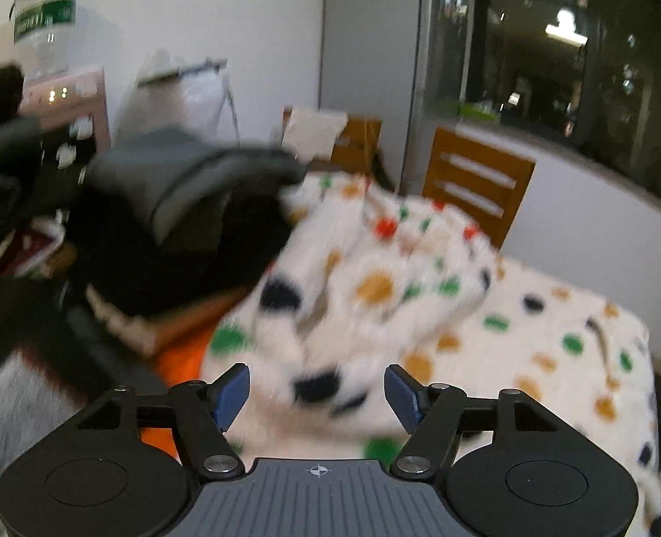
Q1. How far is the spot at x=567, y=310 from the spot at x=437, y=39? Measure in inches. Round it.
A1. About 49 in.

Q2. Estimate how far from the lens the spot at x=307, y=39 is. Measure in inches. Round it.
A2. It's roughly 49 in from the lens.

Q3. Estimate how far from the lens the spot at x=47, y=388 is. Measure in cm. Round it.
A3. The camera is 12 cm from the spot at x=47, y=388.

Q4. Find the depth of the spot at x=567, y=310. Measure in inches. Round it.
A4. Close to 15 in.

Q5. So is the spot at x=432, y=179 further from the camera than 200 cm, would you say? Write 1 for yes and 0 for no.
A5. 0

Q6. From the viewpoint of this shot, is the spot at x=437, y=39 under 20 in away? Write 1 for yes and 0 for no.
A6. 0

